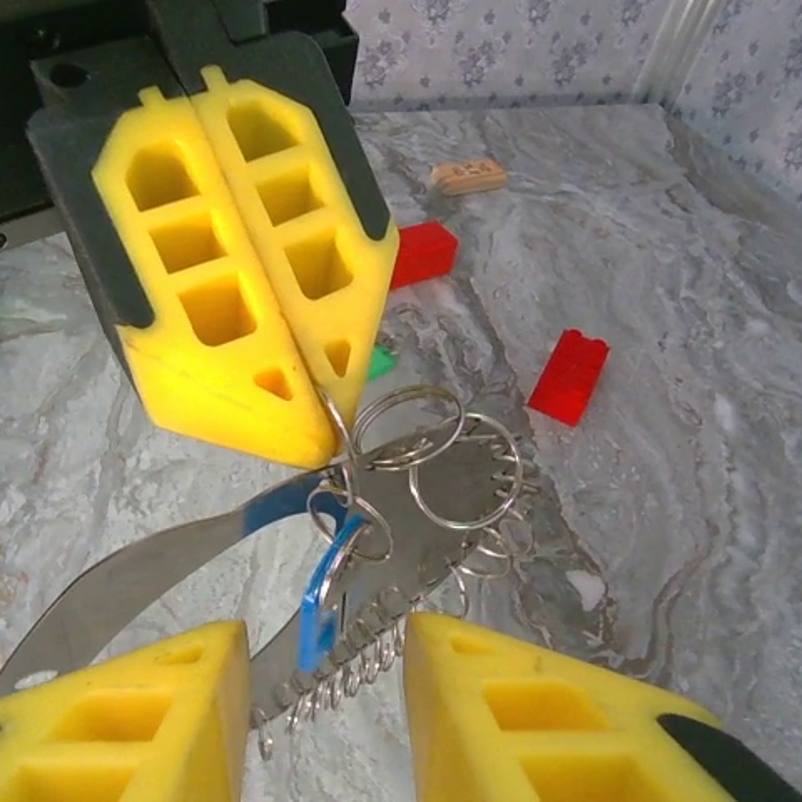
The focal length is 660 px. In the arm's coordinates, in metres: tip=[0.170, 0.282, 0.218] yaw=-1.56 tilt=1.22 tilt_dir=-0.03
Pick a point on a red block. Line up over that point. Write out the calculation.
Red block: pixel (562, 393)
Spot straight below the gripper: below the picture
Error right in the picture ≈ 0.163 m
Error up in the picture ≈ 0.237 m
Picture right, in the arm's axes = (cos(yaw), sin(yaw)) = (cos(-1.56), sin(-1.56)) = (0.011, -1.000)
Picture up, in the arm's axes = (-sin(yaw), cos(yaw)) = (1.000, 0.011)
Move = error right * picture right + error up * picture up = 0.163 * (0.011, -1.000) + 0.237 * (1.000, 0.011) = (0.239, -0.160) m
Goal = tip + move = (0.170, 0.282) + (0.239, -0.160) = (0.409, 0.122) m
Distance to move = sqrt(0.239^2 + (-0.160)^2) = 0.288 m
Lined up before moving (within 0.02 m)? 0.288 >= 0.02, so no
